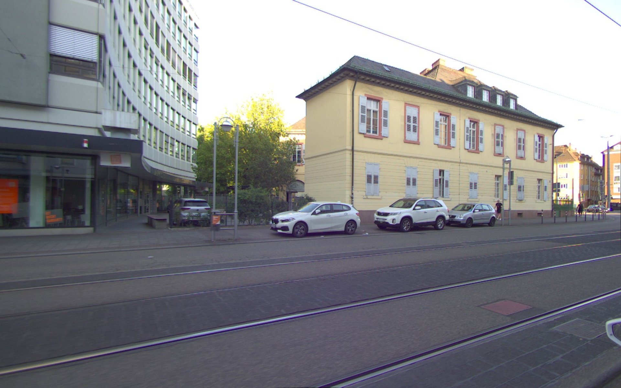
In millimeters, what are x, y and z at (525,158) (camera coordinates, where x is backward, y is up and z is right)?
(-29911, 3402, 19947)

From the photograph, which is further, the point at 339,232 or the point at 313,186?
the point at 313,186

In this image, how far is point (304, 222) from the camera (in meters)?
13.8

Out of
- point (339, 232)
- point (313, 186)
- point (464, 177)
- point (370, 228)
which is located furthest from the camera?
point (464, 177)

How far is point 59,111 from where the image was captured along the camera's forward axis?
41.8ft

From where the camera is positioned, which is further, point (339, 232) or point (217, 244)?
point (339, 232)

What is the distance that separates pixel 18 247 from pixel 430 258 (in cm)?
1174

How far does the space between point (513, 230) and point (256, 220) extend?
44.4 ft

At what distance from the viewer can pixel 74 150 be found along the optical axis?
42.1 ft

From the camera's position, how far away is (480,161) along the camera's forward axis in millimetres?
26321

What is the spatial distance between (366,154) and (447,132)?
27.0 ft

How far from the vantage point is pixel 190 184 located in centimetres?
4408

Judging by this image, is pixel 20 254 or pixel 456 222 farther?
pixel 456 222

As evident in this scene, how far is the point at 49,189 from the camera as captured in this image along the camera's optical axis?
26226 mm

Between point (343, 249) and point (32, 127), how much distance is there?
12.8 meters

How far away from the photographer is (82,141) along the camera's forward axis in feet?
37.6

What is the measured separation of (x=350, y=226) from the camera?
14.8 meters

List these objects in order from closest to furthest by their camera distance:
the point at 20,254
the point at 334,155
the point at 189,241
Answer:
1. the point at 20,254
2. the point at 189,241
3. the point at 334,155

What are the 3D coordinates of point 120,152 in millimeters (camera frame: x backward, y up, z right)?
(-12640, 1670, -7633)

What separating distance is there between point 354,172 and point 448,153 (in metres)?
9.23

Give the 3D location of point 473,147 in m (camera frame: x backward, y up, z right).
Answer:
(-26.03, 3.80, 13.13)

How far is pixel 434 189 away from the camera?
23.5 metres

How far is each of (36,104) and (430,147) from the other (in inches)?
881
